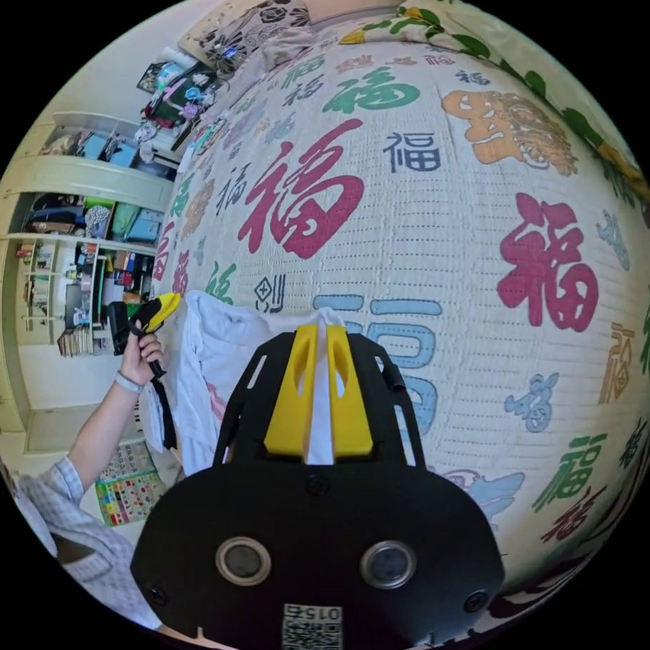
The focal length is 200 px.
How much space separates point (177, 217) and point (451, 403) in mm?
745

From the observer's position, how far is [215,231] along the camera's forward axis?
30.3 cm

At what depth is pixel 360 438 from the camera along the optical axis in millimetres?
60

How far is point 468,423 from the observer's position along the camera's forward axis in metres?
0.12

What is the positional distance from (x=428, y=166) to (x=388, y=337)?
0.16 metres

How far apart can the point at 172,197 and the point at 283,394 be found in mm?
901

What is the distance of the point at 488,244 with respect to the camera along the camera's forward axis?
11.6cm

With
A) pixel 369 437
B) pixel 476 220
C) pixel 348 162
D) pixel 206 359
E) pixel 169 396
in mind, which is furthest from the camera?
pixel 169 396

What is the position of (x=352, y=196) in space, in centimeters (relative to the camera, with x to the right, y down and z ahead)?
(2.7, -12.4, 17.1)

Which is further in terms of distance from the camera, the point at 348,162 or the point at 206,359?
the point at 206,359

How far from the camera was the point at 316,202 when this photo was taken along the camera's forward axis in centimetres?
19.1

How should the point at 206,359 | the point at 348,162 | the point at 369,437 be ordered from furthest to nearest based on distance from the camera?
the point at 206,359
the point at 348,162
the point at 369,437

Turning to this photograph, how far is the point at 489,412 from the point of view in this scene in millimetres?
113

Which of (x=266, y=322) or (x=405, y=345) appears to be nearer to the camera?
(x=405, y=345)

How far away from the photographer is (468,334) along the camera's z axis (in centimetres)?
12.5

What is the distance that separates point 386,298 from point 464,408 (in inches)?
4.21

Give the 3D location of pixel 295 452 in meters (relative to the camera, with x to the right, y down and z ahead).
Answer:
(-0.010, 0.041, 0.056)

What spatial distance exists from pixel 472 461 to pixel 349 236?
224 mm

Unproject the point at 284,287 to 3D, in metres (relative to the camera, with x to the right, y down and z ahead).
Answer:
(-0.043, -0.040, 0.208)

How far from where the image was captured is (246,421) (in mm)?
64

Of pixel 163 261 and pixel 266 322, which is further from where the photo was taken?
pixel 163 261

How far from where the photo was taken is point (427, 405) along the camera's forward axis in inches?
5.41

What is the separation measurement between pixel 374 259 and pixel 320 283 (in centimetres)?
5.4
